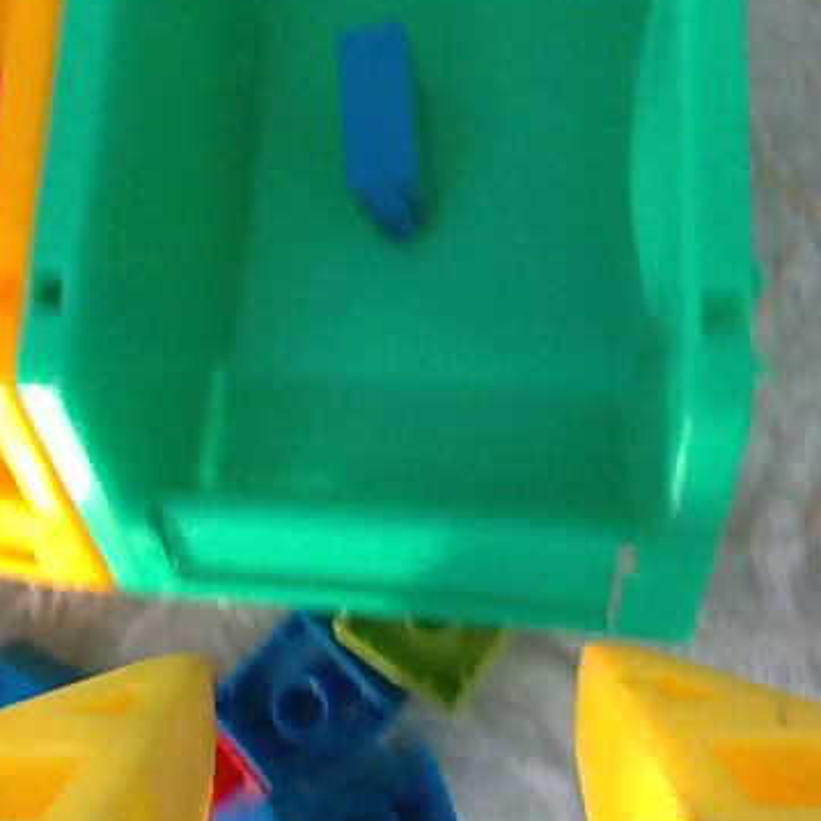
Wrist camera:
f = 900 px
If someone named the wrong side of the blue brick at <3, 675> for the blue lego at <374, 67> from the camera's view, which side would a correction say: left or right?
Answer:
Right.
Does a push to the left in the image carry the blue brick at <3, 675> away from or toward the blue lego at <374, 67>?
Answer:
Away from.
